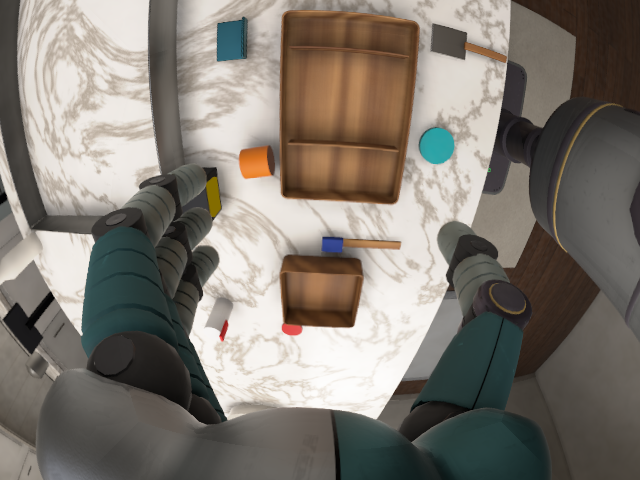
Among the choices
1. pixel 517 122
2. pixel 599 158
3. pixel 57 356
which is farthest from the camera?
pixel 57 356

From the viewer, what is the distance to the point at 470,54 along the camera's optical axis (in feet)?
0.908

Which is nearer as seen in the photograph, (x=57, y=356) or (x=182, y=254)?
(x=182, y=254)

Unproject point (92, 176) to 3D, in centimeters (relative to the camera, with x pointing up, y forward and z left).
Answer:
(12.8, 39.3, 45.7)

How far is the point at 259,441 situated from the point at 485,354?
3.70 inches

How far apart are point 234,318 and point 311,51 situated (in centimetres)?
55.0

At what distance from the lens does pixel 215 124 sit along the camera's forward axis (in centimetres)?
35.2

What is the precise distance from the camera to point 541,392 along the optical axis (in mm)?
2436

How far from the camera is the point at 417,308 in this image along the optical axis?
0.543 meters

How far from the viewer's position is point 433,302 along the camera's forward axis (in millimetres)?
533

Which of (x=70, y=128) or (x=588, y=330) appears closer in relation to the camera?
(x=70, y=128)

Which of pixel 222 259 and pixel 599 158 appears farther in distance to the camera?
pixel 222 259

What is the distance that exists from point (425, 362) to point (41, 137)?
2.926m

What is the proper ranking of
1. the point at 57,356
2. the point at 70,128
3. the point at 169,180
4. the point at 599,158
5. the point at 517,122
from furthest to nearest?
1. the point at 57,356
2. the point at 517,122
3. the point at 70,128
4. the point at 599,158
5. the point at 169,180

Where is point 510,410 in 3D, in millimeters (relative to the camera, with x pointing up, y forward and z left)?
(-2192, 2337, -2449)

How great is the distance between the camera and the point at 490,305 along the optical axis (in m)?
0.111

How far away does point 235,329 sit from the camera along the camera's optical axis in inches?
23.78

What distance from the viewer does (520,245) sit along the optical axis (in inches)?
60.59

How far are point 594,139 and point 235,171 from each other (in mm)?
597

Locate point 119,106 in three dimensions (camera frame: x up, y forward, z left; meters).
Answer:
(0.226, 0.325, 0.339)

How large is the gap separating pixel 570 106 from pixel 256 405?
49.64 inches

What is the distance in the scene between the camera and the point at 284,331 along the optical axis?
587mm

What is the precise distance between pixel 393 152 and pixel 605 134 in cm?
37.7
